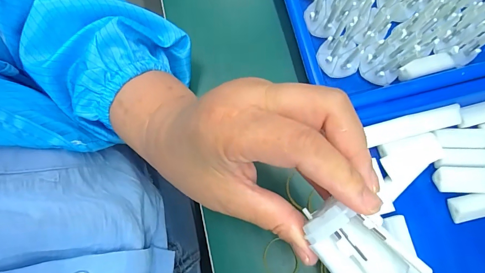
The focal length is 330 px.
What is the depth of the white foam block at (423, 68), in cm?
29.1
